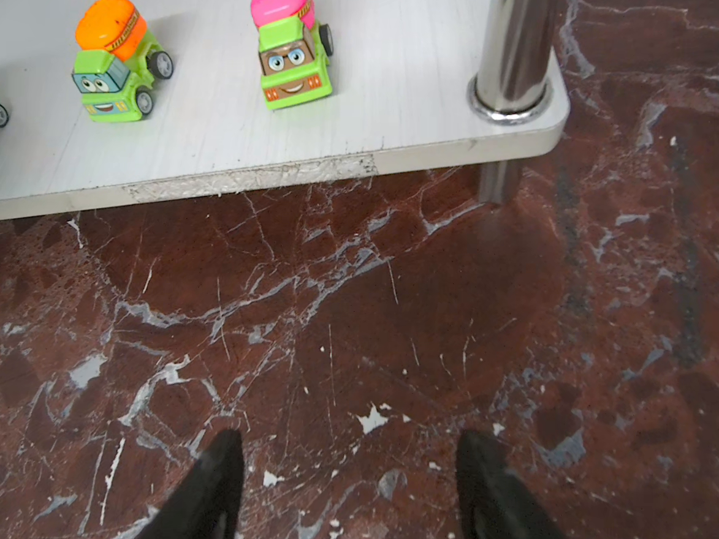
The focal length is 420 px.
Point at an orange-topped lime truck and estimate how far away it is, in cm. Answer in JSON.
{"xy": [120, 62], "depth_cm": 19.1}
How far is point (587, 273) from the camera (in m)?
0.189
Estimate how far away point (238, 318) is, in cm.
21.8
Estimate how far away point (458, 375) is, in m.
0.182
